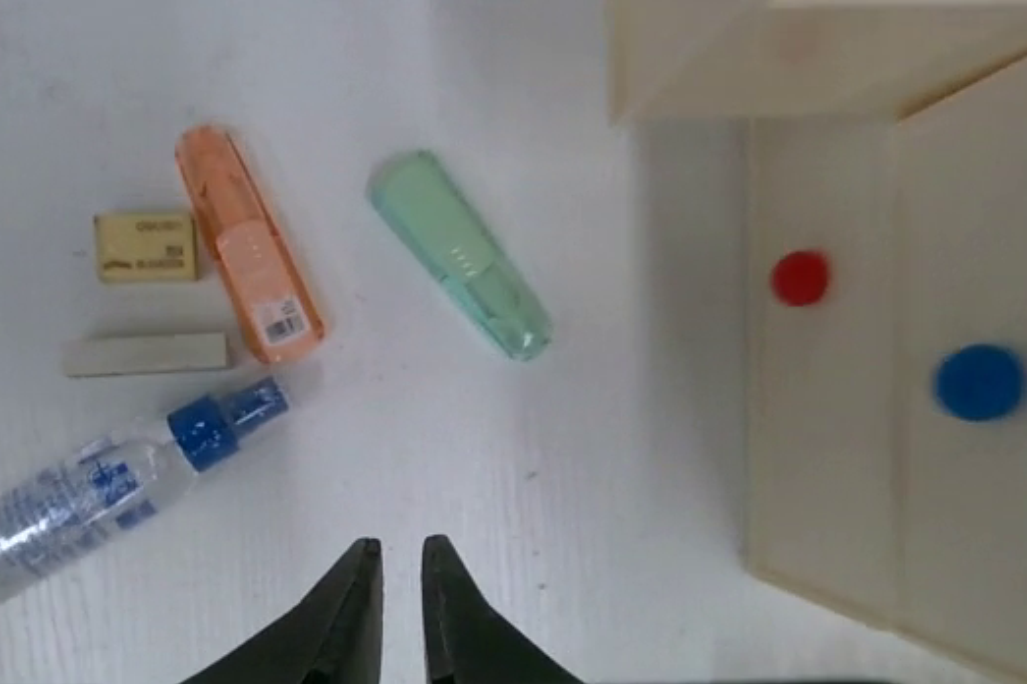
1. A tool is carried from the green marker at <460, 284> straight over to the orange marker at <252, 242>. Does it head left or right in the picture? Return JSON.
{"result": "left"}
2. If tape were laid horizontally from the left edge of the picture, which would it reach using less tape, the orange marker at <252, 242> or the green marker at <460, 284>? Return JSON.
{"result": "the orange marker"}
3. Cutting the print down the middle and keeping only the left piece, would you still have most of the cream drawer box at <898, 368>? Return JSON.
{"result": "no"}
